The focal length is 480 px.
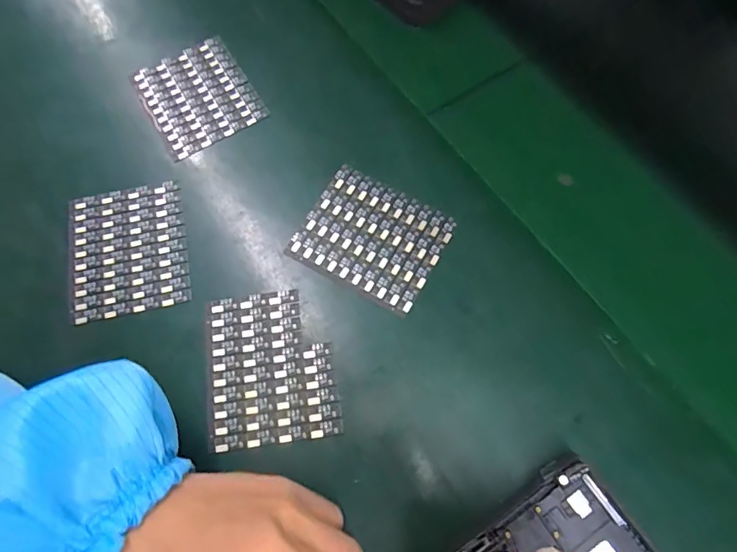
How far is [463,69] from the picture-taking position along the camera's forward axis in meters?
0.40

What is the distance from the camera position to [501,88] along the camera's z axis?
1.342 feet

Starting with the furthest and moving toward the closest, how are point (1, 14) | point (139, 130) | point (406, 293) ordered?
point (1, 14)
point (139, 130)
point (406, 293)

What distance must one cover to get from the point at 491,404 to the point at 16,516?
0.24 meters

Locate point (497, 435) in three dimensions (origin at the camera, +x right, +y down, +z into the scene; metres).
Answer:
(0.078, 0.096, 0.290)

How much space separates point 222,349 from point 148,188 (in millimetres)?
138

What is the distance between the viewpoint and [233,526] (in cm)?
20.1

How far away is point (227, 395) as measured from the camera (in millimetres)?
308

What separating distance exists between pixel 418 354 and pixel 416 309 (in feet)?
0.10

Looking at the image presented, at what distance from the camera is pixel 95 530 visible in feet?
0.66

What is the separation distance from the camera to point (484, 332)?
12.61 inches

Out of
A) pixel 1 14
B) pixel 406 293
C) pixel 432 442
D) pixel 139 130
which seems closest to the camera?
pixel 432 442

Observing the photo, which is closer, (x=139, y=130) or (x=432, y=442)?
(x=432, y=442)

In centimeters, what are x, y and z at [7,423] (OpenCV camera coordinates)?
(-16.0, 6.6, 21.3)

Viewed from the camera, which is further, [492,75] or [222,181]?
[492,75]

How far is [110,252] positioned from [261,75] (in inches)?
7.15

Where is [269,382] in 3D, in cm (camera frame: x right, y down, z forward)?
(-6.4, 6.9, 30.9)

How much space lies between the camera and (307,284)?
33.4cm

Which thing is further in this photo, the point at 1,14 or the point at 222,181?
the point at 1,14

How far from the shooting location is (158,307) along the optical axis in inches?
12.98

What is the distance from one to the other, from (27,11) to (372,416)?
0.47 metres

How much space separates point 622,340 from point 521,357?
6.7cm

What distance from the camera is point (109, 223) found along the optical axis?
34.9cm
